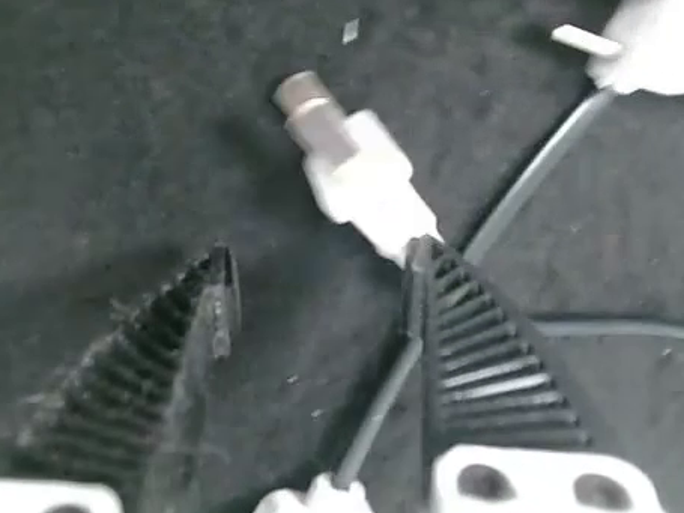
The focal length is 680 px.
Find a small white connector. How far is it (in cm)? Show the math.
Location: (354, 169)
Edge pixels: (292, 75), (405, 245)
Apparent span = √((405 − 292)² + (245 − 75)²) = 204 px
True span ≈ 3.8 cm
Distance = focal length × true span / apparent span = 680 × 3.8 / 204 = 12.7 cm
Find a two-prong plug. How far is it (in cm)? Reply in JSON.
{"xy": [681, 36], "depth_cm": 12.0}
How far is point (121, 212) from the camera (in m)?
0.120
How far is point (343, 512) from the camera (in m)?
0.153
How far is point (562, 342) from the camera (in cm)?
16.3
